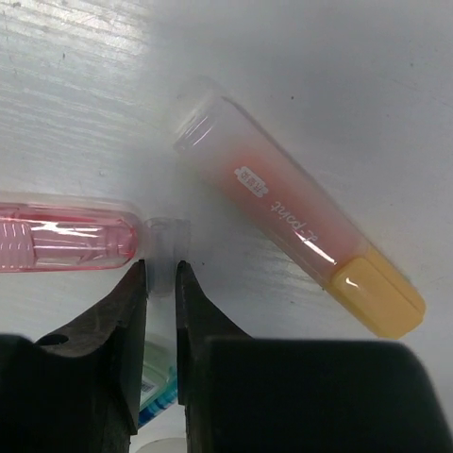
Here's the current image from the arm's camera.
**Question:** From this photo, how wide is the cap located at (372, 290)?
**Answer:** 2.3 cm

